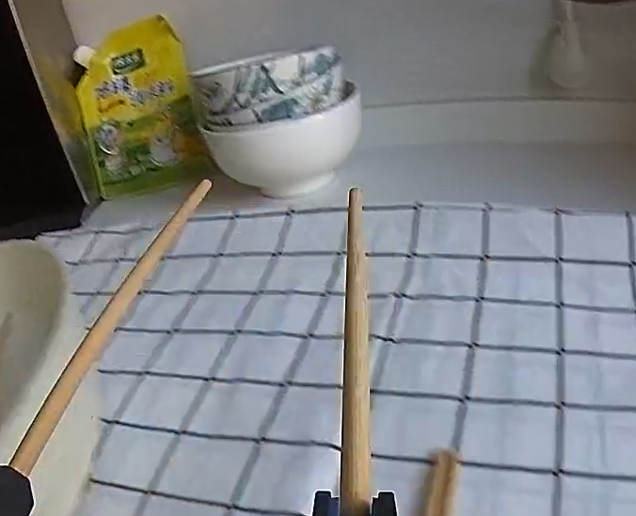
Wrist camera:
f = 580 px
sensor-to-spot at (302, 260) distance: 390 mm
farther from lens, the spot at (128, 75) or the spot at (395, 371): the spot at (128, 75)
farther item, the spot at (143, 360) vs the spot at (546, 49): the spot at (546, 49)
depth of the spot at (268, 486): 242 mm
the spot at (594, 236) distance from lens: 333 mm
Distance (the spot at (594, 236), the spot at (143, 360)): 290 mm
